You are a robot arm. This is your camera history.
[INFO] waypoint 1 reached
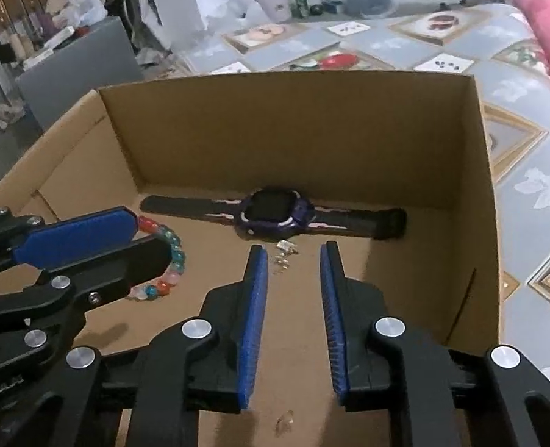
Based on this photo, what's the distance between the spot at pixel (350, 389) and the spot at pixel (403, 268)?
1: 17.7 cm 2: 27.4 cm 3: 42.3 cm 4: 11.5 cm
1: 17.7 cm
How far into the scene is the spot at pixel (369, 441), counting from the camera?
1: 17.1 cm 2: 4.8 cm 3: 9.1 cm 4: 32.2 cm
1: 17.1 cm
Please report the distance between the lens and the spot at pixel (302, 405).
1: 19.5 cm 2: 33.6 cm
1: 19.5 cm
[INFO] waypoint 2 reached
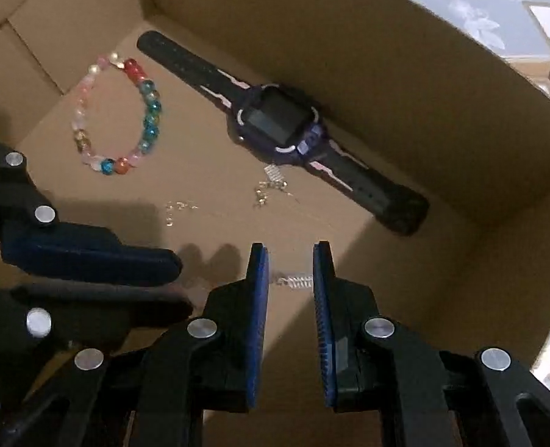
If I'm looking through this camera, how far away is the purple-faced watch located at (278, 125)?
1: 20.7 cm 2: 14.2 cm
1: 20.7 cm
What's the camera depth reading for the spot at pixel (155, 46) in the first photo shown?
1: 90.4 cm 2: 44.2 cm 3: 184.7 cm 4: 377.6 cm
3: 184.7 cm
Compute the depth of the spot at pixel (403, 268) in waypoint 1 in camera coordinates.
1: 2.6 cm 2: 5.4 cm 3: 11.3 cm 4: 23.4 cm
4: 23.4 cm
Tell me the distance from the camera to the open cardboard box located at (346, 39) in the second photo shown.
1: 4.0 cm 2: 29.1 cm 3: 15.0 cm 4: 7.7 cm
3: 15.0 cm
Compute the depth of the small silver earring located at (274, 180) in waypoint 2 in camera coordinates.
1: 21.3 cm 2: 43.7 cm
1: 21.3 cm
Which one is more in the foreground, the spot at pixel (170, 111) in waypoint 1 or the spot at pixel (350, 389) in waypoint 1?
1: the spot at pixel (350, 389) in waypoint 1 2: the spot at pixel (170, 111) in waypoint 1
1: the spot at pixel (350, 389) in waypoint 1
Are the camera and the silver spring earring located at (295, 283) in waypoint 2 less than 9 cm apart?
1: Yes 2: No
2: No
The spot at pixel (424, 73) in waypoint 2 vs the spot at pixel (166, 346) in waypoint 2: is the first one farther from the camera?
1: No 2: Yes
2: Yes
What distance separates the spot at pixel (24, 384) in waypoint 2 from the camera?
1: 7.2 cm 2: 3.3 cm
1: 7.2 cm
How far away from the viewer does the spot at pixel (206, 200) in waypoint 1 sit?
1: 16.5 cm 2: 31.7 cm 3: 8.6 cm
2: 31.7 cm
